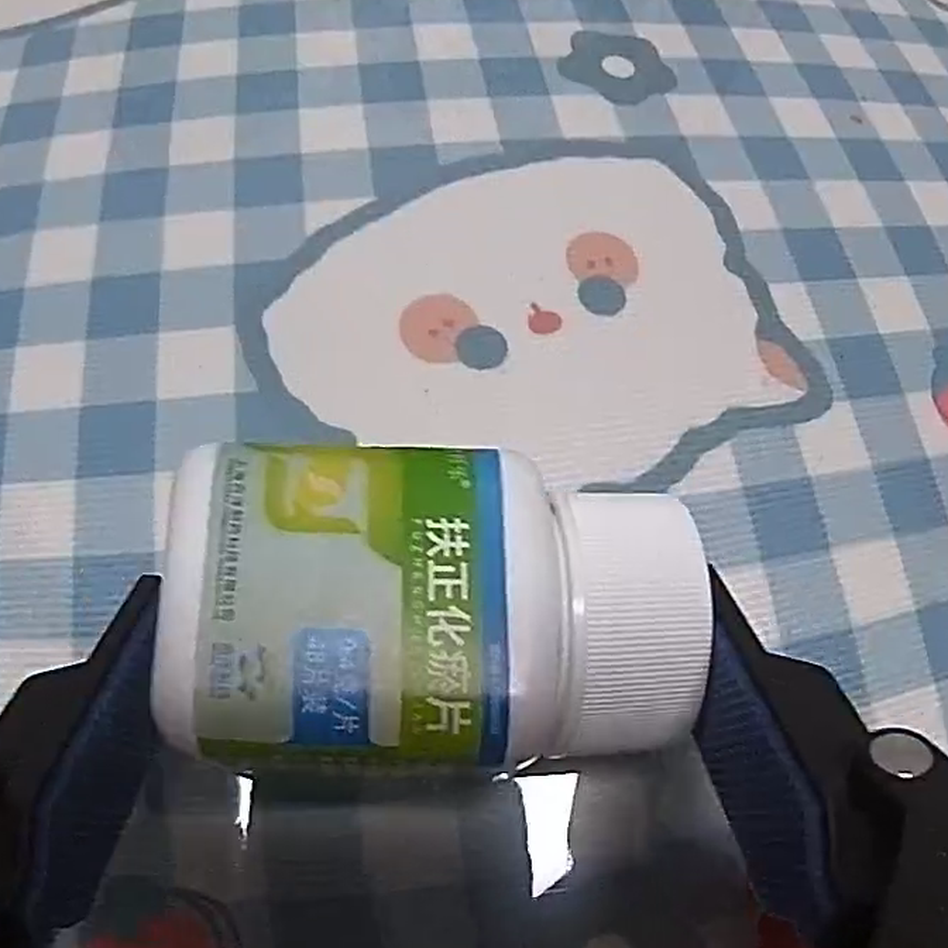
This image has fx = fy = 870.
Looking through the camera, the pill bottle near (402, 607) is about 96mm away.
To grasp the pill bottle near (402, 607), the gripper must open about 39mm.
